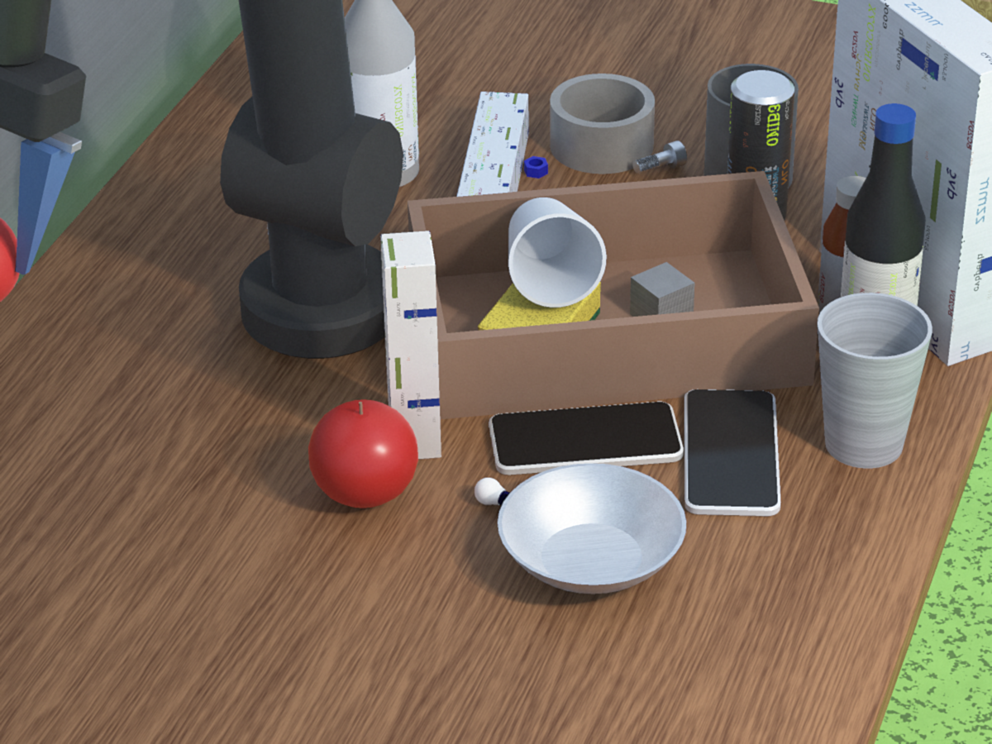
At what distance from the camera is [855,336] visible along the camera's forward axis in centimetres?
200.4

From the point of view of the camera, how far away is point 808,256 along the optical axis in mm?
2228

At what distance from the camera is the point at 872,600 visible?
73.99 inches

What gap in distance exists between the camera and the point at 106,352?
6.992ft

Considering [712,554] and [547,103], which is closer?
[712,554]

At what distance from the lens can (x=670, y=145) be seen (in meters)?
2.33

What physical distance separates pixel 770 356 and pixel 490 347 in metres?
0.22

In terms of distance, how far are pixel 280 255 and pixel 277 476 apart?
201 millimetres

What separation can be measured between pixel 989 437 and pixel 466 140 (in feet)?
2.99

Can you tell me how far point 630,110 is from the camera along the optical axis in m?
2.38

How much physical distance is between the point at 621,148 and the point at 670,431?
38.5 cm

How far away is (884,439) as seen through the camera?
6.497ft

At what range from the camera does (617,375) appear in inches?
80.80

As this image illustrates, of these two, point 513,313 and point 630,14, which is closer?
point 513,313

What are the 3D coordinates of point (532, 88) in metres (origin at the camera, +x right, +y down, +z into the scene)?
(0.034, -0.265, 2.457)

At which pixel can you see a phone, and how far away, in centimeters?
[731,453], 200.3 centimeters

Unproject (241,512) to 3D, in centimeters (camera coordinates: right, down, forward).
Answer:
(-19.0, 10.5, 196.7)

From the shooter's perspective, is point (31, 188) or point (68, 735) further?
point (68, 735)
